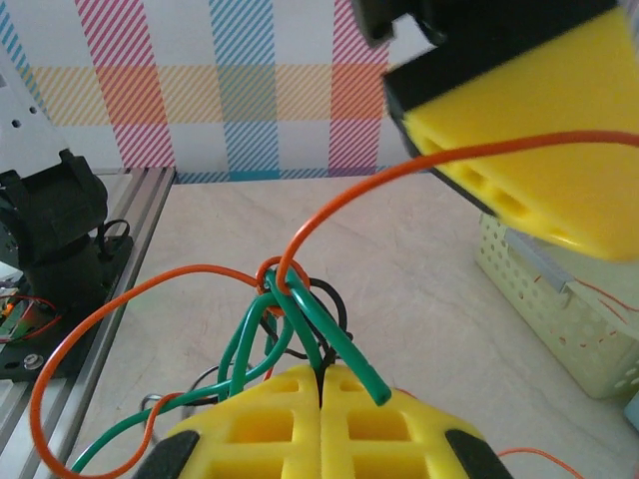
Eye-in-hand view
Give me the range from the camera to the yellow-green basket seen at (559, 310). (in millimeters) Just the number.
331
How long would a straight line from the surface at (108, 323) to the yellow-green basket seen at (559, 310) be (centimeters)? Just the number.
41.0
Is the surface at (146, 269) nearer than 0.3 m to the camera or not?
No.
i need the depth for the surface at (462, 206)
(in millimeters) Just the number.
567
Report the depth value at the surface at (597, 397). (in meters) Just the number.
0.313
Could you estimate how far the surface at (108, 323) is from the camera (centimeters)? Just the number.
37.5
